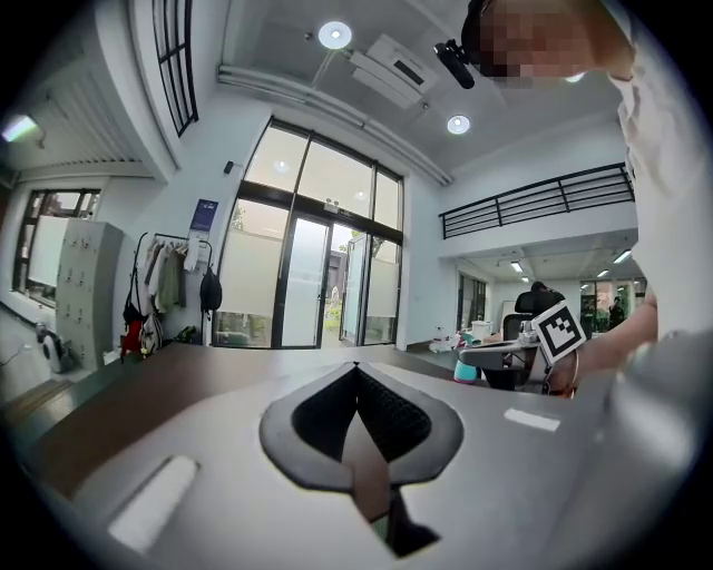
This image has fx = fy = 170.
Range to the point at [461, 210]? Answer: 3761 millimetres, roughly.
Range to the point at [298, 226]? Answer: 2652 millimetres, roughly.
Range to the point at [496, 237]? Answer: 2949 millimetres, roughly.
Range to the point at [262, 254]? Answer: 2366 millimetres, roughly.
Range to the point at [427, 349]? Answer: 3626 millimetres, roughly.
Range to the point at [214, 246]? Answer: 1761 millimetres, roughly.
